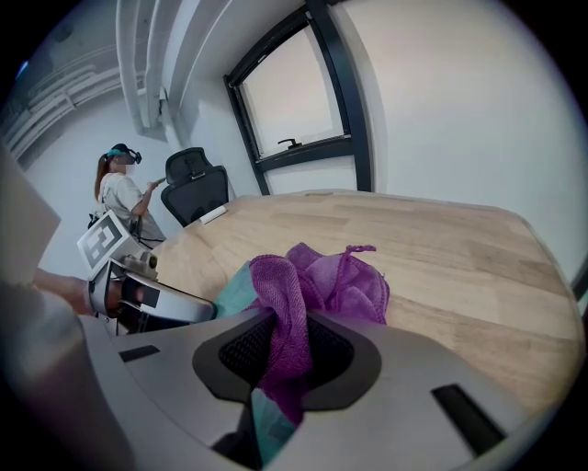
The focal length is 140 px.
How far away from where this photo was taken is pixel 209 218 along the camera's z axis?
61.1 cm

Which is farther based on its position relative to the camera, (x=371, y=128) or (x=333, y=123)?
(x=333, y=123)

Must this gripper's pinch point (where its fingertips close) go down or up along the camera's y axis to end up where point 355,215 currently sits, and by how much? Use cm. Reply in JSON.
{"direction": "up", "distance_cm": 10.9}

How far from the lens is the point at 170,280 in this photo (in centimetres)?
28.2

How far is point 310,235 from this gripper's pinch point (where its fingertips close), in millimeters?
191

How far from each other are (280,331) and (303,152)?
92.9 centimetres

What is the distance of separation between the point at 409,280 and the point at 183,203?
3.458ft

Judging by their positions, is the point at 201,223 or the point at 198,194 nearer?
the point at 201,223

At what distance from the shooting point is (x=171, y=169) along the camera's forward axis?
0.624m

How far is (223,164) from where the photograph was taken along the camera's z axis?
3.022 ft

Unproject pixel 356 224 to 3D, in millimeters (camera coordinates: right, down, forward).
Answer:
(130, -31, 262)

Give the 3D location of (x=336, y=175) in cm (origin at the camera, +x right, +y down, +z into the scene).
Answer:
(26.7, -39.2, 76.7)

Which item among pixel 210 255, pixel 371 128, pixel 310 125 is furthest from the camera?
pixel 310 125

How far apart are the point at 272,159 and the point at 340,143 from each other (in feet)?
1.822

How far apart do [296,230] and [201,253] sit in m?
0.277

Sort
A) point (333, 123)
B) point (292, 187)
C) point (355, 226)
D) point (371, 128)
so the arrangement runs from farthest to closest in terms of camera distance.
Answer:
point (292, 187) > point (333, 123) > point (371, 128) > point (355, 226)

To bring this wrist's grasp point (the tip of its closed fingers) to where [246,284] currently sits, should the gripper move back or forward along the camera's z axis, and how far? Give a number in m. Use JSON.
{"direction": "forward", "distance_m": 0.058}

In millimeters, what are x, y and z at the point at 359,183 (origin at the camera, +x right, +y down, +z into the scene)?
(342, -290, 636)

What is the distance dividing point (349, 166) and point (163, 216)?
1942 mm

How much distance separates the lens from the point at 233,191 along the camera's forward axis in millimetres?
1044

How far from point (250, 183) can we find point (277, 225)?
93.4cm

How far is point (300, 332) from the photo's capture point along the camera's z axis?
8.9 cm

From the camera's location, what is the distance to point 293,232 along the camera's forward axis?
1.013 feet

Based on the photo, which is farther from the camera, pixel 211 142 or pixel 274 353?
pixel 211 142

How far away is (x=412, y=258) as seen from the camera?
0.158 metres

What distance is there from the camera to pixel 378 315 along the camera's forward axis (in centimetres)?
9.9

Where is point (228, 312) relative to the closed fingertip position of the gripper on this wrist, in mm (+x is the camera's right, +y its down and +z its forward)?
(-65, 28, 32)
